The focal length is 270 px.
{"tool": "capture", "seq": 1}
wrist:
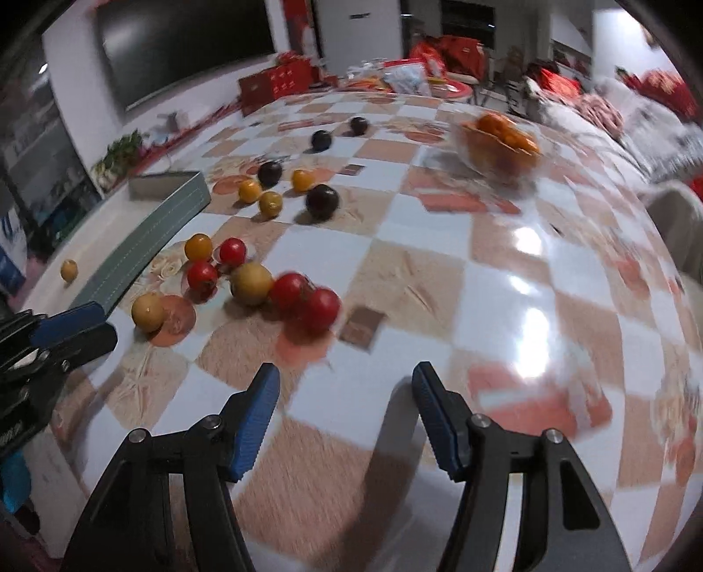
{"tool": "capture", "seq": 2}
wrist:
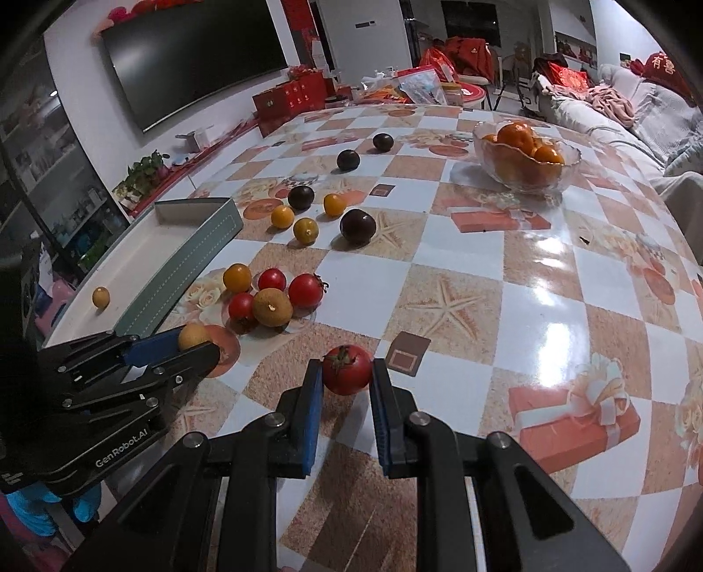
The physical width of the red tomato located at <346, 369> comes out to 0.020 m.
